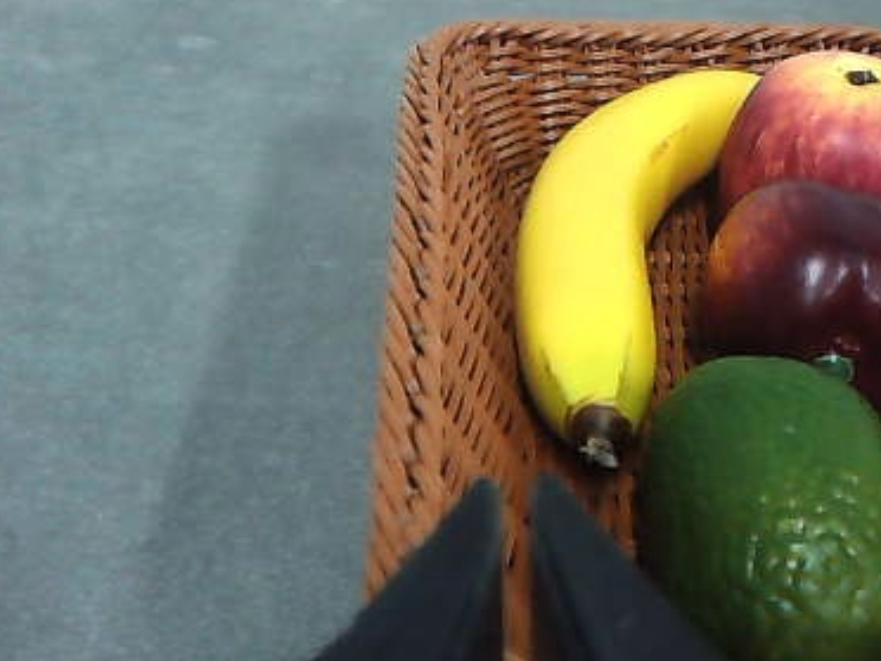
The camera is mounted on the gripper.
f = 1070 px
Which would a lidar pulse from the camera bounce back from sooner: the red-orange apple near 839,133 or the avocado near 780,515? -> The avocado
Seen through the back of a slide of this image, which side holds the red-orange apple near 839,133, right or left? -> Left
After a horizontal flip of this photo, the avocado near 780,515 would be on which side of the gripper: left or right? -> Left
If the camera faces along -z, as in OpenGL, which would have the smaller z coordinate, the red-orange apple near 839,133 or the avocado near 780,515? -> The red-orange apple
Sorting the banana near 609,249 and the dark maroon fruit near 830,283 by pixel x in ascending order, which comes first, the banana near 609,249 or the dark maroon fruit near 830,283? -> The banana
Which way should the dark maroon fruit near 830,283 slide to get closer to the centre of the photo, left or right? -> Left
